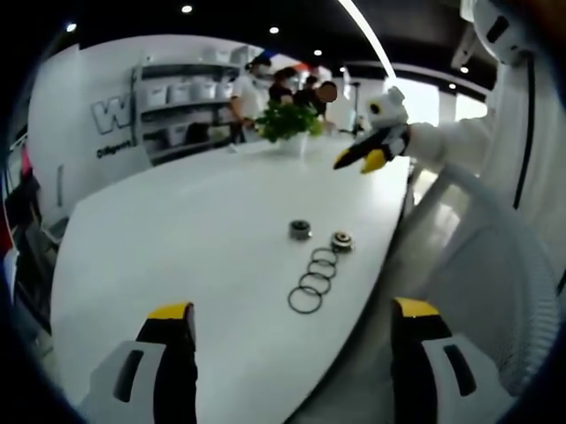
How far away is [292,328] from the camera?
0.191 meters

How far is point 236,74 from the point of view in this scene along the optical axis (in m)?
2.214

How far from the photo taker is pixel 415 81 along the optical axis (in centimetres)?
311.1

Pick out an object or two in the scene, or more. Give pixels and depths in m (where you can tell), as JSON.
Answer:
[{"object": "rings", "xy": [315, 277]}, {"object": "potted plant", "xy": [287, 120], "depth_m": 0.835}]

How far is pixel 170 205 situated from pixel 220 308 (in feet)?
1.257

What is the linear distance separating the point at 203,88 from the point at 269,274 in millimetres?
2353

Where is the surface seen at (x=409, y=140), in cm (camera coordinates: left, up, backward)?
(-23.3, 14.6, -28.7)

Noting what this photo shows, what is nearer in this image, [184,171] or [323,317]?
[323,317]

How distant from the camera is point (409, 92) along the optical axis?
11.055 feet

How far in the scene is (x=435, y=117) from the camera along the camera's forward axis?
3.234 meters

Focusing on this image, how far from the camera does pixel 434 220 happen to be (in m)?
0.283

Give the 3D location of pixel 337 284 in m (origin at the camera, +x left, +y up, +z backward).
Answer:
(-0.069, -0.097, -0.249)

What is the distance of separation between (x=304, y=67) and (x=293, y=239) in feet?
15.283

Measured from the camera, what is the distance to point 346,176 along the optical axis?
676 millimetres

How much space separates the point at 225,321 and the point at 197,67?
2.660m

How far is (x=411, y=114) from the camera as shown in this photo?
11.912ft

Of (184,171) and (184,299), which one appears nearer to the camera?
(184,299)

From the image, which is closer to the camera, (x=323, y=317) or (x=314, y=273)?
(x=323, y=317)
